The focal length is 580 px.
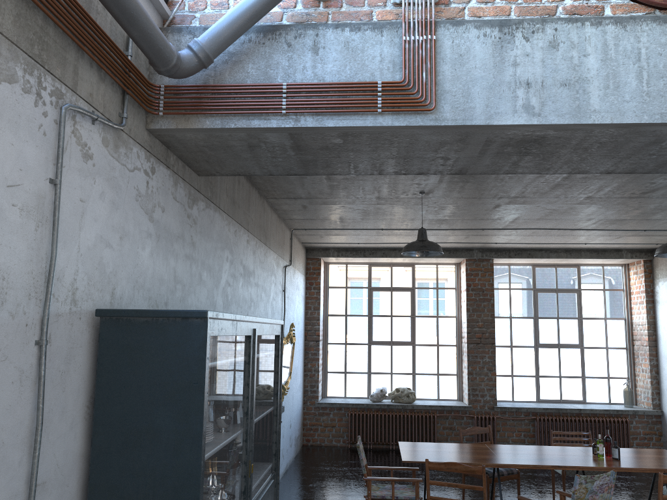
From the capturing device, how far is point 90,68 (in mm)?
2872

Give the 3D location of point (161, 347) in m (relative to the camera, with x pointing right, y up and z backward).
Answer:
(-0.84, -0.48, -2.82)

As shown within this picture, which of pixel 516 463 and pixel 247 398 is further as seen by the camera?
pixel 516 463

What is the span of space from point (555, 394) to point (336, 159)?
9.65m

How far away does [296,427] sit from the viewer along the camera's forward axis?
10391mm

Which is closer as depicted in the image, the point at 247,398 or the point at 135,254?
the point at 135,254

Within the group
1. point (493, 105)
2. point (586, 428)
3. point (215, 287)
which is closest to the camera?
point (493, 105)

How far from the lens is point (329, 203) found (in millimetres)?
7686

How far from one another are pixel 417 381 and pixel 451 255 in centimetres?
277

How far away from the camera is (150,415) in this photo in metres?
2.78

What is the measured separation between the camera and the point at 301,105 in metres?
3.48

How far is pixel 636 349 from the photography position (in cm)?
1162

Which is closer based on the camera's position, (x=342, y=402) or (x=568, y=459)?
(x=568, y=459)

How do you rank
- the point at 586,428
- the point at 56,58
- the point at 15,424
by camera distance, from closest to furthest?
the point at 15,424 → the point at 56,58 → the point at 586,428

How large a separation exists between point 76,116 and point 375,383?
10.2 metres

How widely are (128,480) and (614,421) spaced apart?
10420mm

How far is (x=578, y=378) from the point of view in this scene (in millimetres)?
11870

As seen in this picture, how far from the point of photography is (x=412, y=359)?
12155 mm

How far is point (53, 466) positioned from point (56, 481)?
8 centimetres

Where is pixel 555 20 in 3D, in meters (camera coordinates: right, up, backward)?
(1.33, 1.38, -3.47)

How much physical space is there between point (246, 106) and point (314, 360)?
860 cm

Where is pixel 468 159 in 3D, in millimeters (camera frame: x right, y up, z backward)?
(959, 640, -4099)

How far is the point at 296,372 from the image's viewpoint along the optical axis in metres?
10.4
